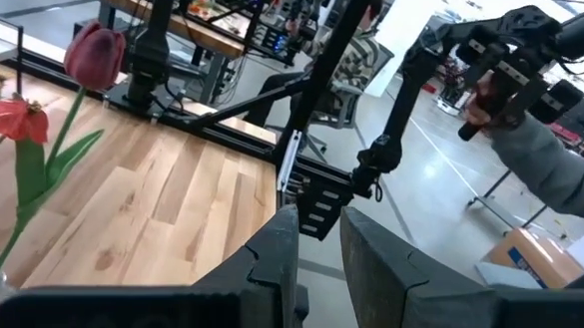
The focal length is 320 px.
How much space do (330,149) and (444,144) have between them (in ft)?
8.98

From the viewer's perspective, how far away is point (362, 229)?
0.09 m

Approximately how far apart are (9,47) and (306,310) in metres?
0.58

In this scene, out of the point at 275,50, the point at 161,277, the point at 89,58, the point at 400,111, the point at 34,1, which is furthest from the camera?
the point at 34,1

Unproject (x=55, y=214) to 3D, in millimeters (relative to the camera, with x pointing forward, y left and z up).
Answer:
(454, 335, -72)

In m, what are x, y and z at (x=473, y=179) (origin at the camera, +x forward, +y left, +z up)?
(4.278, -2.428, -0.213)

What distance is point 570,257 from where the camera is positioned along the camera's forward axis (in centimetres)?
263.8

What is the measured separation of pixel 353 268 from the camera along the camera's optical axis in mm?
102

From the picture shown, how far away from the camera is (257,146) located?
2.785 ft

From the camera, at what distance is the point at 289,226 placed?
0.09m

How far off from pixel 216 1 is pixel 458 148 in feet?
14.89

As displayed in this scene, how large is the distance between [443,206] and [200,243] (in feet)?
10.77

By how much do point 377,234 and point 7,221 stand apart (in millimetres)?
515

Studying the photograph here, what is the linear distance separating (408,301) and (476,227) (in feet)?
12.24

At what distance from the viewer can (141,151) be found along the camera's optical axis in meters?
0.65

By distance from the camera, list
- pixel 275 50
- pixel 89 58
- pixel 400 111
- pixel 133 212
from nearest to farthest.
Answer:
1. pixel 89 58
2. pixel 133 212
3. pixel 400 111
4. pixel 275 50

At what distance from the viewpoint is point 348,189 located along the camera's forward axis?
88.0 cm

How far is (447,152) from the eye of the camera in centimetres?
492.8

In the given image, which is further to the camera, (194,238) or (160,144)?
(160,144)

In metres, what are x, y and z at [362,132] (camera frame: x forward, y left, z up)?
(4.169, -0.914, 0.411)

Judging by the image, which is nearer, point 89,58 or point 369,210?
point 89,58

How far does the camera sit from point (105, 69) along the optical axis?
0.780 ft
